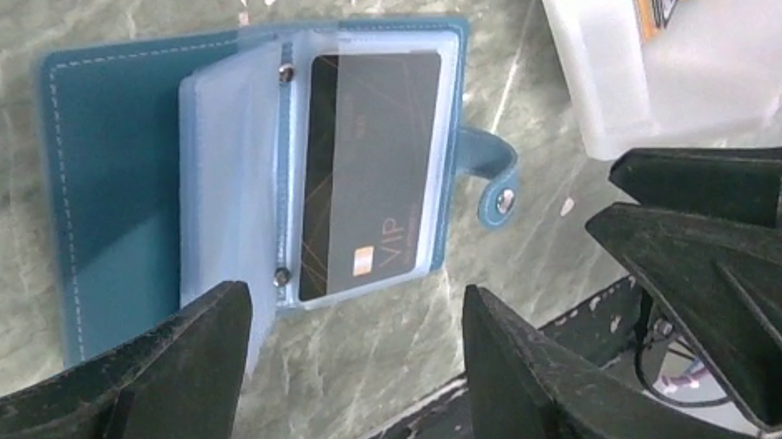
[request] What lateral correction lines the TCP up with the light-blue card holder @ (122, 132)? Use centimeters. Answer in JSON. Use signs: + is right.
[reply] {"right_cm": -7.0}
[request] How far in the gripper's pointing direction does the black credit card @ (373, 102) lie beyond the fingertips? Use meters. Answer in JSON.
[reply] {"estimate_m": 0.088}
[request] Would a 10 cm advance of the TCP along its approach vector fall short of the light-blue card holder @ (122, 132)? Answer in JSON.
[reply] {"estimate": false}
